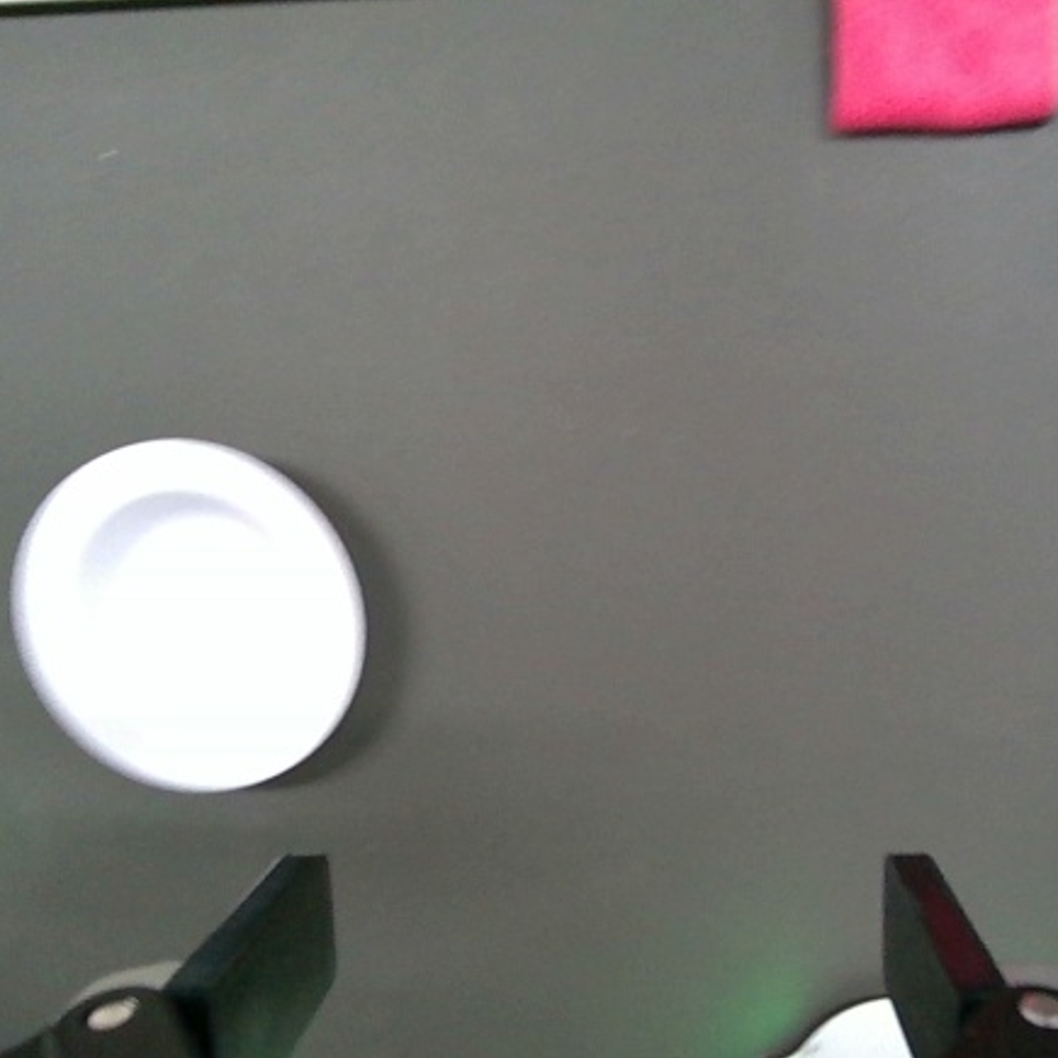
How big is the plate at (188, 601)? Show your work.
Physical span ≈ 22.0 cm
Edges: (188, 441), (188, 789)
Apparent span = 789 − 441 = 348 px
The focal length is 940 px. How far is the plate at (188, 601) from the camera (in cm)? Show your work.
Distance from the camera = focal length × physical span ÷ apparent span = 940 × 22.0 ÷ 348 = 59.4 cm
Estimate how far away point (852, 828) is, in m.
0.587
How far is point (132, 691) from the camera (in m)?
0.603
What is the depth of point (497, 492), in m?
0.573
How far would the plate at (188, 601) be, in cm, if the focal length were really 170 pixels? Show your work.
Distance from the camera = focal length × physical span ÷ apparent span = 170 × 22.0 ÷ 348 = 10.7 cm
